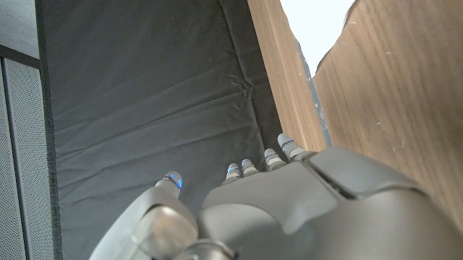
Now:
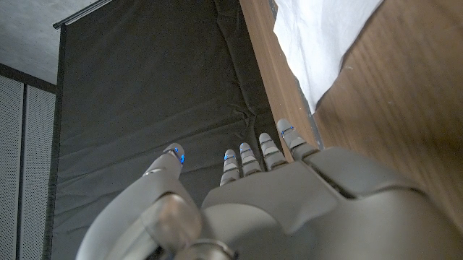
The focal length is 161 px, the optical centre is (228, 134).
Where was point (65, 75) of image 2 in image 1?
[47, 45]
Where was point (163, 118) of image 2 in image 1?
[159, 91]
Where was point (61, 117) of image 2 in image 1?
[50, 91]
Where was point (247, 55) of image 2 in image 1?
[244, 22]
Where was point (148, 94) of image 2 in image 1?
[141, 65]
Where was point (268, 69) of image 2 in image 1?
[267, 36]
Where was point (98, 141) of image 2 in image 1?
[93, 116]
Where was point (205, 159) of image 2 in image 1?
[204, 130]
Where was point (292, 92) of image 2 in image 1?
[292, 57]
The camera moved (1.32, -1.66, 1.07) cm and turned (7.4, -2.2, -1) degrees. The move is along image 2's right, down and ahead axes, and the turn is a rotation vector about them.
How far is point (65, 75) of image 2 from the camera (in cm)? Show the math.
In image 1: (47, 45)
Lens distortion: small, but non-square pixels can throw off triangulation
Depth by eye ≈ 69.8 cm
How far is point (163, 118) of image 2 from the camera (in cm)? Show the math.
In image 1: (159, 91)
Lens distortion: small
Without the rotation = (159, 91) rotated by (-7.4, 2.2, 1) degrees = (168, 112)
Shift in y = 112 − 118 = -6 px, too small to triangulate
Depth by eye ≈ 55.4 cm
